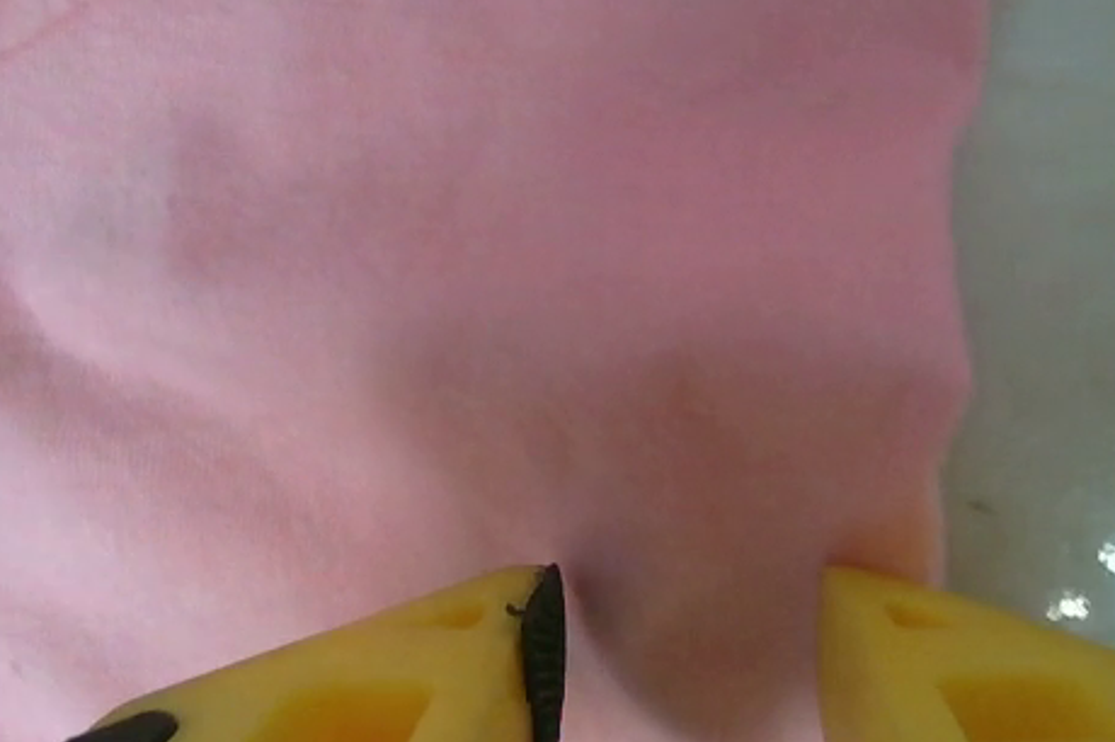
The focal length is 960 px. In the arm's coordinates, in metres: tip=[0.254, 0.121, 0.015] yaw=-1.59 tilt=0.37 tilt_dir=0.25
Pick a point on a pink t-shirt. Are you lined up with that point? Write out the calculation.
Pink t-shirt: pixel (464, 98)
Spot straight below the gripper: (693, 586)
Offset right in the picture ≈ -0.023 m
Offset up in the picture ≈ 0.051 m
Picture right, in the arm's axes = (cos(yaw), sin(yaw)) = (cos(-1.59), sin(-1.59)) = (-0.019, -1.000)
Picture up, in the arm's axes = (-sin(yaw), cos(yaw)) = (1.000, -0.019)
Move = offset right × picture right + offset up × picture up = -0.023 × (-0.019, -1.000) + 0.051 × (1.000, -0.019) = (0.051, 0.022) m
New position = tip + move = (0.254, 0.121) + (0.051, 0.022) = (0.305, 0.143) m
Length of the move = √(0.051² + 0.022²) = 0.056 m
Lined up (within 0.02 m)? 0.056 ≥ 0.02, so no
